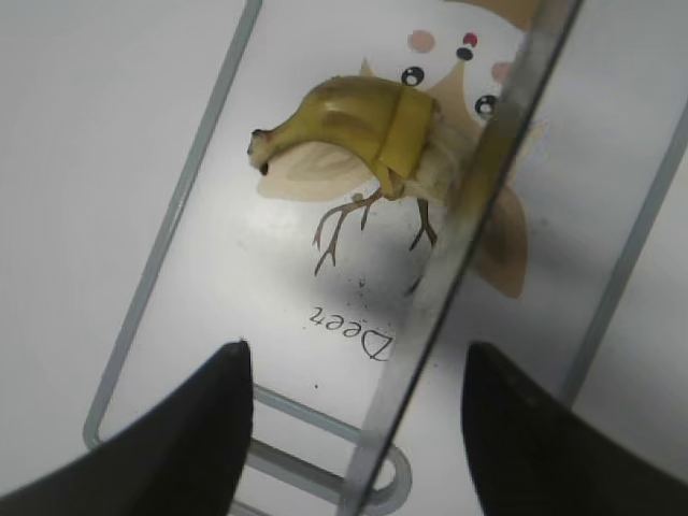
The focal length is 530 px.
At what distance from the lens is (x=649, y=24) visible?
0.824ft

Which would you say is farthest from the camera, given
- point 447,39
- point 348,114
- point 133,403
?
point 133,403

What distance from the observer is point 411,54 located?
0.853 feet

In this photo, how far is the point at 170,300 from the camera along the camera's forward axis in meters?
0.278

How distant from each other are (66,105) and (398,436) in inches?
9.59

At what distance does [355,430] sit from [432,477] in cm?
4.6

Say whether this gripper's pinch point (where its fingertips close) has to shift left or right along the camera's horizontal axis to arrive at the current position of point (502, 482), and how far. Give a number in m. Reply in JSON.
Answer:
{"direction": "right", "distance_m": 0.025}

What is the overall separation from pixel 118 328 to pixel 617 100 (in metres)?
0.277

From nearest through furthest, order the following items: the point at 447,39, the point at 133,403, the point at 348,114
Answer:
the point at 348,114, the point at 447,39, the point at 133,403

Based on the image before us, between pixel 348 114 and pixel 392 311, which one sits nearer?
pixel 348 114

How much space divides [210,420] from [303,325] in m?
0.183

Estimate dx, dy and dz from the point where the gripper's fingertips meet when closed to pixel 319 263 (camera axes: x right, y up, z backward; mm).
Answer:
(-16, 21, -150)

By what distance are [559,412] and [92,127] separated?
267mm

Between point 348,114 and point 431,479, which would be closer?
point 348,114

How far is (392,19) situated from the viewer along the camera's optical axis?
0.260 meters

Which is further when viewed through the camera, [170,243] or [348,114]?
[170,243]

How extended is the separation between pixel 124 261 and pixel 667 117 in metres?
0.280

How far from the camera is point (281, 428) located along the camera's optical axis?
0.917 ft

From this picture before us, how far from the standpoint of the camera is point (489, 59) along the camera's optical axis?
0.257 metres

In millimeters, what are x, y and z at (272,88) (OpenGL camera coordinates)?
(-37, 77, -266)

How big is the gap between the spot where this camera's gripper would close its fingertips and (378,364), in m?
0.155

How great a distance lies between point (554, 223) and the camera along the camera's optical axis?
26.0 cm

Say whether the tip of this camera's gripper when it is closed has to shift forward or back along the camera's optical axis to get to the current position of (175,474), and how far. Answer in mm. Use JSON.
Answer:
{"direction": "back", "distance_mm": 46}

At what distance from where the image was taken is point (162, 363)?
28.1cm

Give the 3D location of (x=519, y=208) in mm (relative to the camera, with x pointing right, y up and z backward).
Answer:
(85, 17, -261)

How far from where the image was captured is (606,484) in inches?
2.66

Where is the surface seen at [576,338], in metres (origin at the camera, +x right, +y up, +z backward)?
(0.114, -0.047, -0.263)
